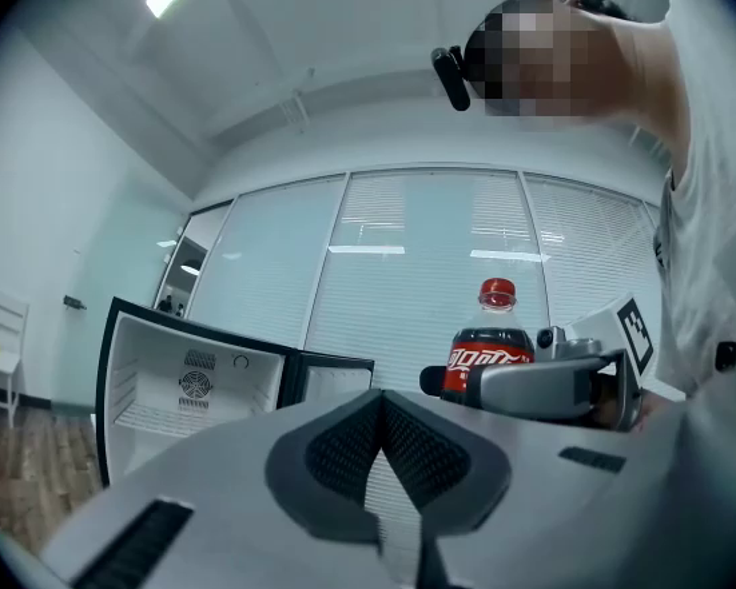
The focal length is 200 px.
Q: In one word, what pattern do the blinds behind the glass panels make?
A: Stripes
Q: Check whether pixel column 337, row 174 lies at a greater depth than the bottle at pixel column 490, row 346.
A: Yes.
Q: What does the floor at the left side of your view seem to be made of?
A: Wood or wood-look planks
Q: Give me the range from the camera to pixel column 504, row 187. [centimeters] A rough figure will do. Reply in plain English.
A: Close to 91 centimetres.
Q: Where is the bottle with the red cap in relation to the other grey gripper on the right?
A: The bottle is between the jaws of the grey gripper on the right.
